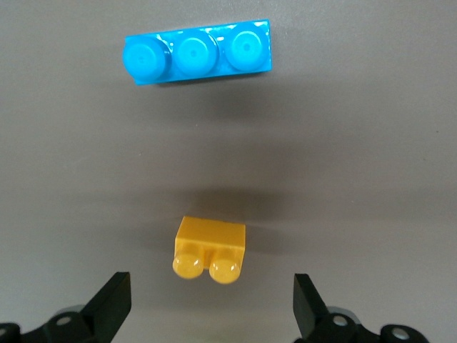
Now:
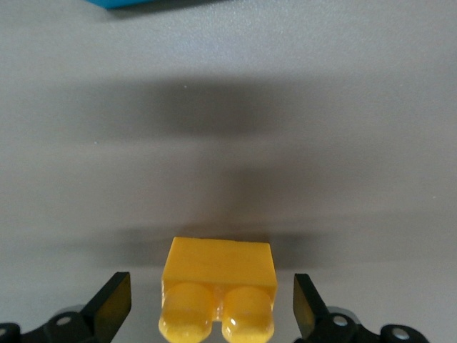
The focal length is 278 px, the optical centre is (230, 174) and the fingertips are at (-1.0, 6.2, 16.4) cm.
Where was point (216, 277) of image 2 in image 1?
[208, 241]
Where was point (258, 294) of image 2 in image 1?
[232, 253]
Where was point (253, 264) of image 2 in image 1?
[232, 236]
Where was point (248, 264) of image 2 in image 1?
[229, 236]
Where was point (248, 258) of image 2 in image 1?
[229, 232]
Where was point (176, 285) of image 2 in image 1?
[183, 243]
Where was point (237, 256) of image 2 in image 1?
[223, 231]
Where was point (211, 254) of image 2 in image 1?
[206, 228]
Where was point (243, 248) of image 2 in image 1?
[227, 226]
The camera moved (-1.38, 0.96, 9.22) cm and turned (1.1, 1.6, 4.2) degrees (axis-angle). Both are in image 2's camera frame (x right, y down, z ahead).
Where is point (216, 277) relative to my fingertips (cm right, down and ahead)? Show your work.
Same point in image 1: (208, 241)
Lens distortion: small
Without the rotation = (208, 241) rotated by (-1.1, -1.6, -4.2) degrees = (205, 249)
Shift in y = 249 - 277 = -28 px
Pixels from centre = 249 - 174 = 75 px
Depth = (focal length * move down - pixels from centre * move ahead) / shift = (278 * 0.96 - 75 * 9.22) / (-28) = (266.88 - 691.5) / (-28) = -424.62 / (-28) = 15.2 cm
Right of the camera = (x - centre x) * depth / focal length = (216 - 230) * 15.2 / 278 = -0.8 cm
Down from the camera = (y - centre y) * depth / focal length = (277 - 174) * 15.2 / 278 = 5.6 cm
From the fingertips = (right, down, depth) - fingertips = (-0.8, 5.6, 15.2) - (-1.0, 6.2, 16.4) = (0.2, -0.6, -1.2) cm
Between the fingers? yes
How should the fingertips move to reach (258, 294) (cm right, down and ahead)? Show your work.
Same point in image 1: (232, 253)
Lens distortion: small
Without the rotation = (232, 253) rotated by (-1.1, -1.6, -4.2) degrees = (230, 259)
Shift in y = 259 - 294 = -35 px
Pixels from centre = 259 - 174 = 85 px
Depth = (focal length * move down - pixels from centre * move ahead) / shift = (278 * 0.96 - 85 * 9.22) / (-35) = (266.88 - 783.7) / (-35) = -516.82 / (-35) = 14.8 cm
Right of the camera = (x - centre x) * depth / focal length = (258 - 230) * 14.8 / 278 = 1.5 cm
Down from the camera = (y - centre y) * depth / focal length = (294 - 174) * 14.8 / 278 = 6.4 cm
From the fingertips = (right, down, depth) - fingertips = (1.5, 6.4, 14.8) - (-1.0, 6.2, 16.4) = (2.5, 0.2, -1.6) cm
Between the fingers? maybe
